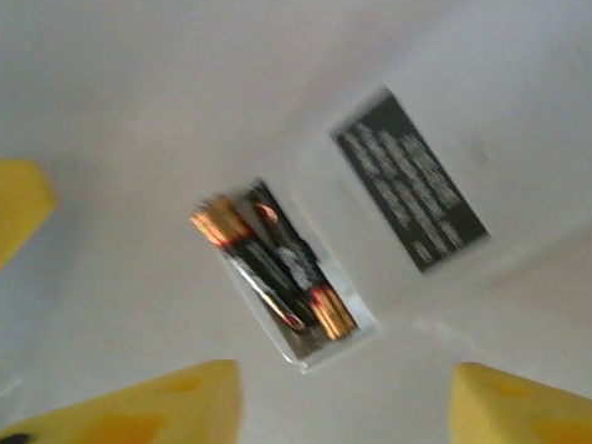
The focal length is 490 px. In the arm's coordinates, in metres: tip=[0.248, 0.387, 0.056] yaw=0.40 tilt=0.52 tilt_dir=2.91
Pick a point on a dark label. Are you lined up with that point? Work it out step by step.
Dark label: pixel (425, 210)
Going straight down, the gripper lands at: (388, 338)
Error right in the image ≈ 0.009 m
Error up in the image ≈ 0.031 m
Image right, in the arm's axes = (cos(yaw), sin(yaw)) = (cos(0.40), sin(0.40)) = (0.921, 0.389)
Image up, in the arm's axes = (-sin(yaw), cos(yaw)) = (-0.389, 0.921)
Move = error right * image right + error up * image up = 0.009 * (0.921, 0.389) + 0.031 * (-0.389, 0.921) = (-0.004, 0.032) m
Goal = tip + move = (0.248, 0.387) + (-0.004, 0.032) = (0.244, 0.419) m
Length of the move = sqrt((-0.004)^2 + 0.032^2) = 0.032 m
Lined up (within 0.02 m)? 0.032 >= 0.02, so no
